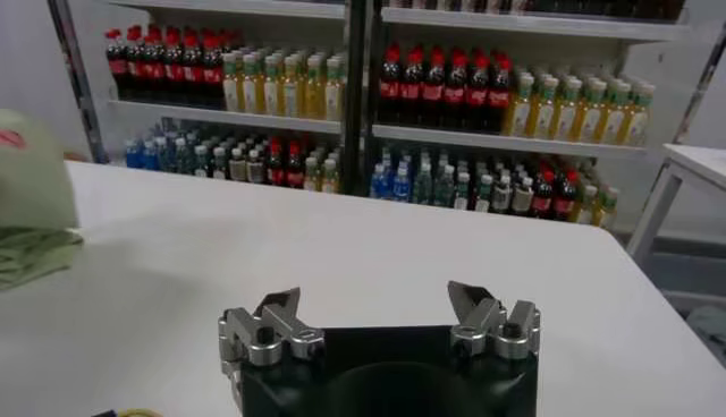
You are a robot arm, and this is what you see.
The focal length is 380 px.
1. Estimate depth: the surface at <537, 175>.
About 130.8 cm.
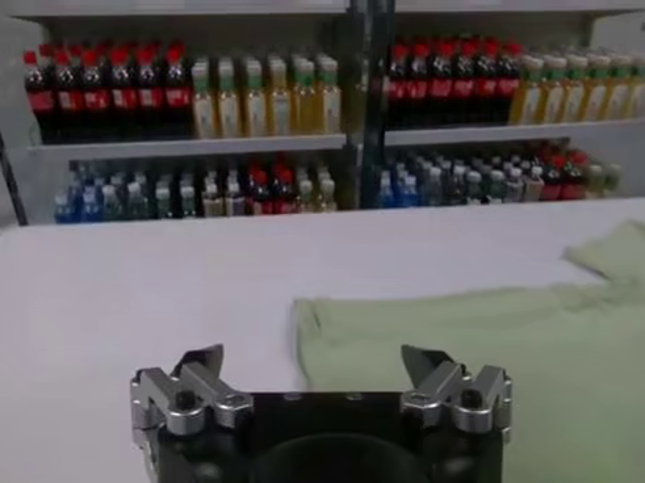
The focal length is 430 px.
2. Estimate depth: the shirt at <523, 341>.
About 39.3 cm.
